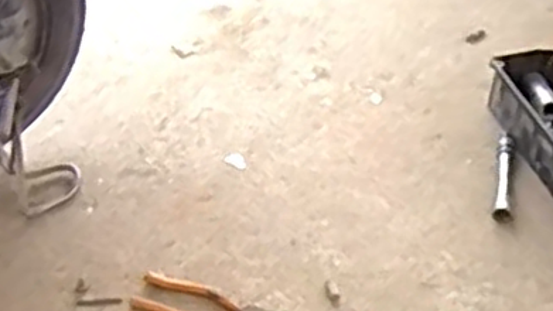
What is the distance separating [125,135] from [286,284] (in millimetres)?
295

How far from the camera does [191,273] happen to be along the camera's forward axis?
2.916ft

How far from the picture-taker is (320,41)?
1.155 meters

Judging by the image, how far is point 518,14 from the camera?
1.174 metres

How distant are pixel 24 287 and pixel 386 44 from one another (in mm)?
584

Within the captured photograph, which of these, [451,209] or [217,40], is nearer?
[451,209]

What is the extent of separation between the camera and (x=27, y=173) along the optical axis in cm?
94.6

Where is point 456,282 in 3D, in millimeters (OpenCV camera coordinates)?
(188, 133, 880)

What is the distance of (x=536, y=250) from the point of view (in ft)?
2.951

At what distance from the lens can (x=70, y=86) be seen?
41.95 inches

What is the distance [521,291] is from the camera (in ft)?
2.855

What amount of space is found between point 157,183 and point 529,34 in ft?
1.795

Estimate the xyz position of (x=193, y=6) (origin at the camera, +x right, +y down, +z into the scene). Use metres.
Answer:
(-0.123, -0.219, 1.206)

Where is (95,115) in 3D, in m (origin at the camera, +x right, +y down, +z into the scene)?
(-0.232, -0.052, 1.041)

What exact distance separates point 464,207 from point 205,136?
1.046ft

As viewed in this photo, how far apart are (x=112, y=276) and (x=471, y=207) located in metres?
0.405

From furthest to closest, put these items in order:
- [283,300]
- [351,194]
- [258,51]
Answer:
[258,51] → [351,194] → [283,300]

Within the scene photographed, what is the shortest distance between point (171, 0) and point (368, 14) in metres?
0.289

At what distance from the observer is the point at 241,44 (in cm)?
114.5

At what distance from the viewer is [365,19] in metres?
1.180

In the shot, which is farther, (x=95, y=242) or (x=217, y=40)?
(x=217, y=40)

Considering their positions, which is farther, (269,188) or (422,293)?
(269,188)

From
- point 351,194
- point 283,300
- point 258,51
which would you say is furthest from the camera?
point 258,51
